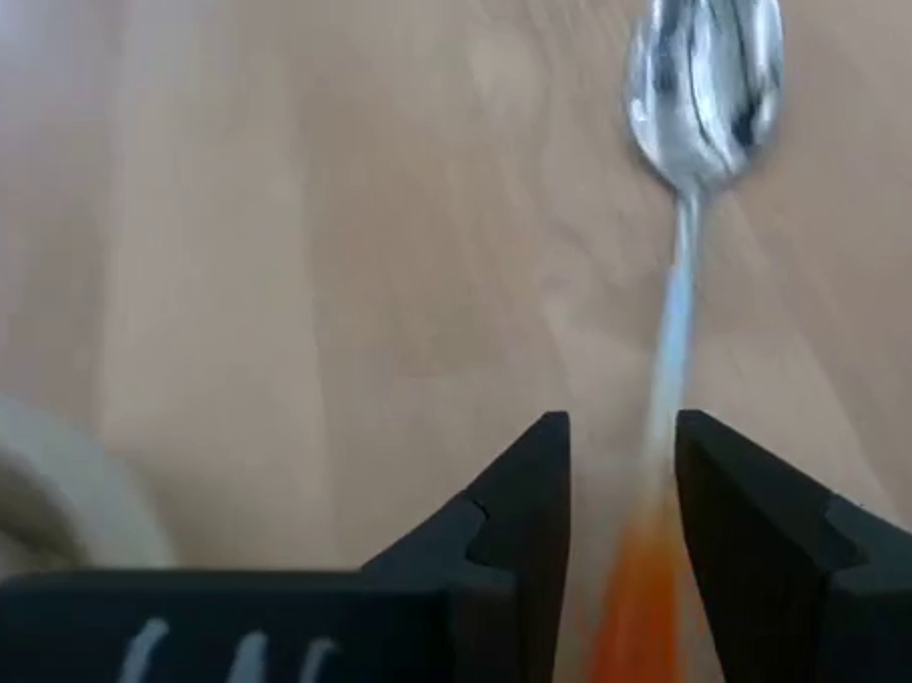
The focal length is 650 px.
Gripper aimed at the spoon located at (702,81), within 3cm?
No.
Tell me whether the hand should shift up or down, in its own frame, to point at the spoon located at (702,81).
Up.
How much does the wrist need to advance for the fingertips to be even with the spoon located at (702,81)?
About 52mm.
